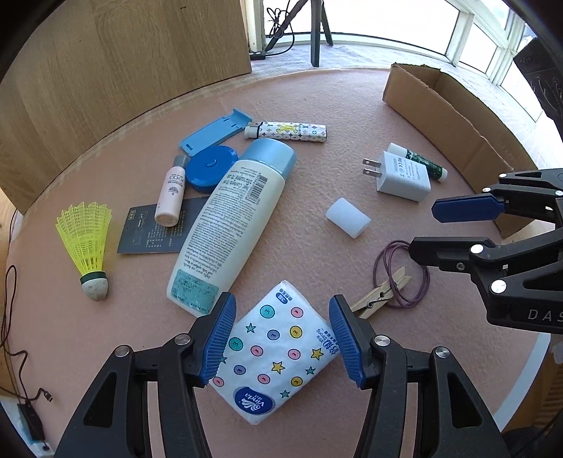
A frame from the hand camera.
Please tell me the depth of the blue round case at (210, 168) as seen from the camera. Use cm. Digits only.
17.2

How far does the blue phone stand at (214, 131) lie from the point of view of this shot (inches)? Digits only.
8.1

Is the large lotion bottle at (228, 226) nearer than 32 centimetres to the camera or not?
Yes

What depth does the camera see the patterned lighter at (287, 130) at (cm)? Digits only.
19.5

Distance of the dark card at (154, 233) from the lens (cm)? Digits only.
16.3

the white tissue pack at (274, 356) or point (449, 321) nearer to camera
white tissue pack at (274, 356)

